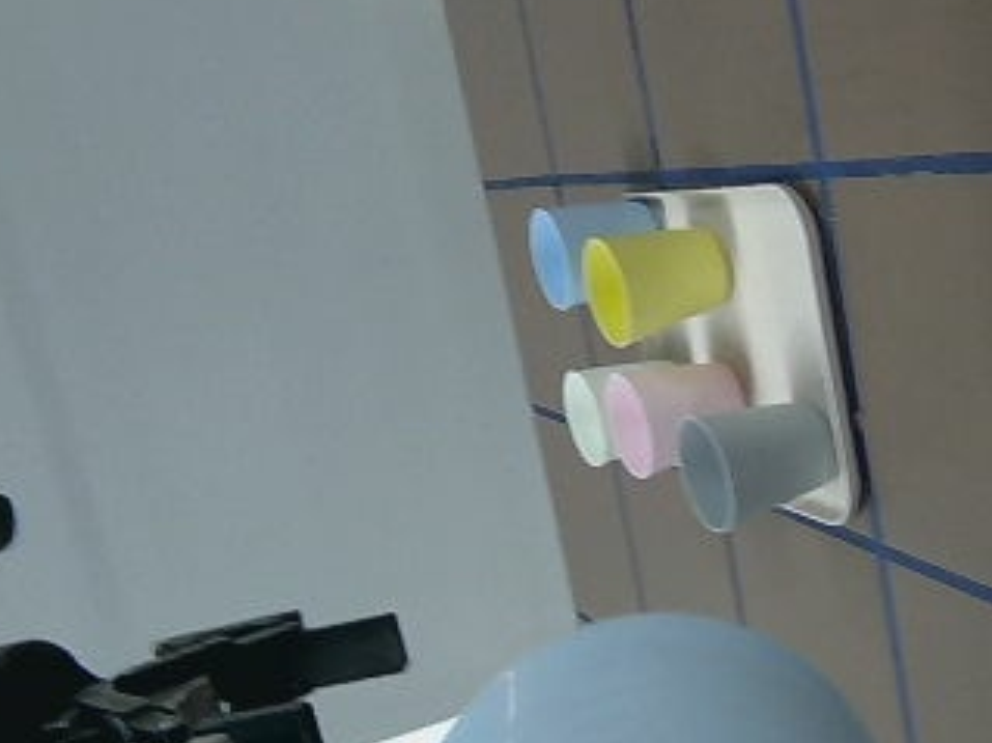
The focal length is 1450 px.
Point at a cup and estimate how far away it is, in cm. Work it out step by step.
Position in the image: (754, 458)
Opposite edges: (686, 479), (835, 449)
Span in the image = √((835 - 686)² + (479 - 449)²) = 152 px
Physical span ≈ 10.2 cm
Distance = focal length · physical span / span in the image = 1450 · 10.2 / 152 = 97.3 cm
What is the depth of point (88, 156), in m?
2.383
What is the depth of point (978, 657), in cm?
83.6
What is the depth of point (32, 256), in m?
2.375
